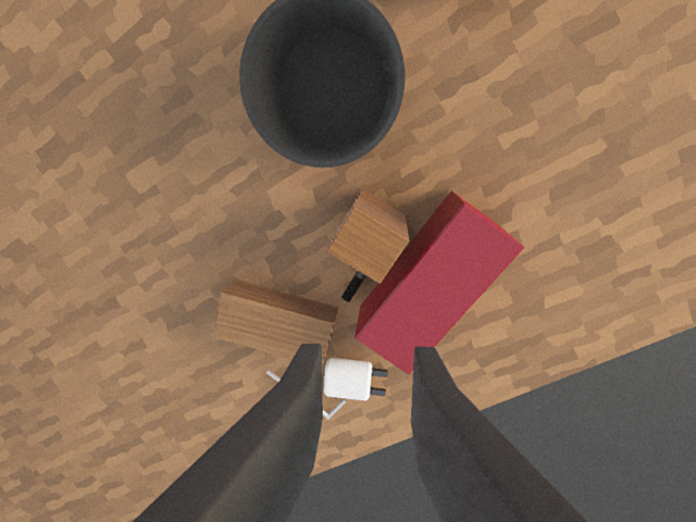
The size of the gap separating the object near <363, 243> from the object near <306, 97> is 2.7 cm.
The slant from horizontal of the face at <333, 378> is 2 degrees.
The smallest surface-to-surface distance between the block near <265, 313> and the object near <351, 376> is 0.6 cm.
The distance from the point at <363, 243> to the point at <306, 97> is 13.9 cm.
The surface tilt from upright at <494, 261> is 90 degrees.
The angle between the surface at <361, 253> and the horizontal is 0 degrees.
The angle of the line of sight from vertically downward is 19 degrees.
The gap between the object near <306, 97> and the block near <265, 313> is 13.2 cm.
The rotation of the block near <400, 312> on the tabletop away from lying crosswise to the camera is 55 degrees.
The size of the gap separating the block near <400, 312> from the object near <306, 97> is 7.2 cm.
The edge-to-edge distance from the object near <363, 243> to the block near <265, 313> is 7.2 cm.
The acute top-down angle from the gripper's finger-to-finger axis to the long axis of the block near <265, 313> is 14 degrees.
